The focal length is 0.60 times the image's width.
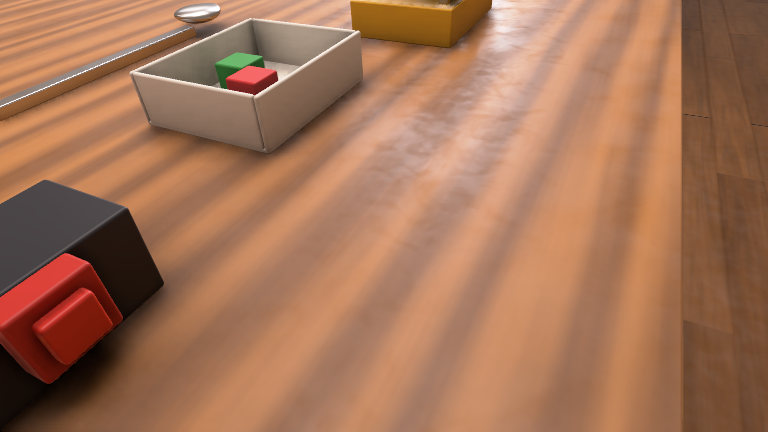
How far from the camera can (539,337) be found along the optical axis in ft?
0.687

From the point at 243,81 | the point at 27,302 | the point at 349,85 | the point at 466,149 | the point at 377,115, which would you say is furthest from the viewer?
the point at 349,85

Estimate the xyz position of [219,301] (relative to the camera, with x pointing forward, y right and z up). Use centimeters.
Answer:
(23.4, -8.2, -4.3)

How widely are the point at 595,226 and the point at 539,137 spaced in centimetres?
10.3

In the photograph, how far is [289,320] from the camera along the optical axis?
22.2cm

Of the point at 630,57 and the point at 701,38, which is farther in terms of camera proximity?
the point at 701,38

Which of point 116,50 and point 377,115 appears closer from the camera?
point 377,115

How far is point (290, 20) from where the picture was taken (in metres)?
0.603

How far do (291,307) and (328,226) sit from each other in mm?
62

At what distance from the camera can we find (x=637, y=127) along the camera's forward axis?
1.157ft

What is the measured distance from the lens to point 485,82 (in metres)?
0.428

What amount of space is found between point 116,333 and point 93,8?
66.5cm

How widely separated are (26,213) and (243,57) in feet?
0.783

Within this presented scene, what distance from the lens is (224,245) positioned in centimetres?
26.6

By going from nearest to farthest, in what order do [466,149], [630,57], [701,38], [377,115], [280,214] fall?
[280,214] < [466,149] < [377,115] < [630,57] < [701,38]

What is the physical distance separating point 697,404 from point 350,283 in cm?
107.7

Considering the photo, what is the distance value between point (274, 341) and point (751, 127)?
90.40 inches

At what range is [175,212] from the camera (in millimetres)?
292

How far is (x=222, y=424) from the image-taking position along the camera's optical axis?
184 mm

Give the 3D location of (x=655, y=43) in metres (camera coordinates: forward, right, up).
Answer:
(0.488, 0.284, 0.181)

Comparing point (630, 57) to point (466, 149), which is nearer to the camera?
point (466, 149)

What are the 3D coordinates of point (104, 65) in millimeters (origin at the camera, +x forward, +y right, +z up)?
(472, -283, 153)

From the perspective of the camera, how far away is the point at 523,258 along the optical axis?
249 mm
